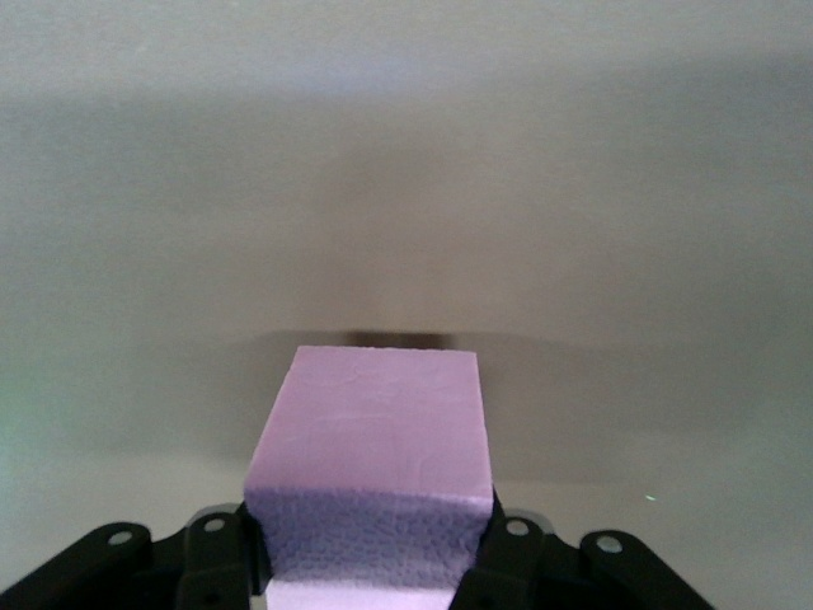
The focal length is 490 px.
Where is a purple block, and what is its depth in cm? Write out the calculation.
Location: (369, 483)
Opposite edges: (251, 462), (490, 471)
Span in the image = √((490 - 251)² + (471 - 462)²) = 239 px
True span ≈ 5.7 cm
Depth = focal length × true span / span in the image = 490 × 5.7 / 239 = 11.7 cm
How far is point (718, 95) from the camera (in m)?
0.133
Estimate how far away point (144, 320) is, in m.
0.182
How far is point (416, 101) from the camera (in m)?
0.138
